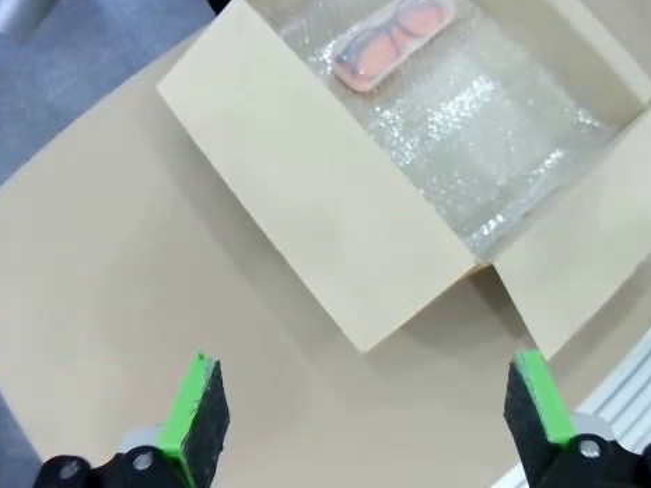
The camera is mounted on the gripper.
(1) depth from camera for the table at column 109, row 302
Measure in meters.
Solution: around 0.494 m
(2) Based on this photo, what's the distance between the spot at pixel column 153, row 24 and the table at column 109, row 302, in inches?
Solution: around 56.1 in
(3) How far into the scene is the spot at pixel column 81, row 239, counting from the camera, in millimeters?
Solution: around 507 mm
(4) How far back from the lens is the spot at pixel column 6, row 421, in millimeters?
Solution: around 1346 mm
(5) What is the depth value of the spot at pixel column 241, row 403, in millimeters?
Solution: around 474 mm
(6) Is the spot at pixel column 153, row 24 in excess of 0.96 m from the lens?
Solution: yes
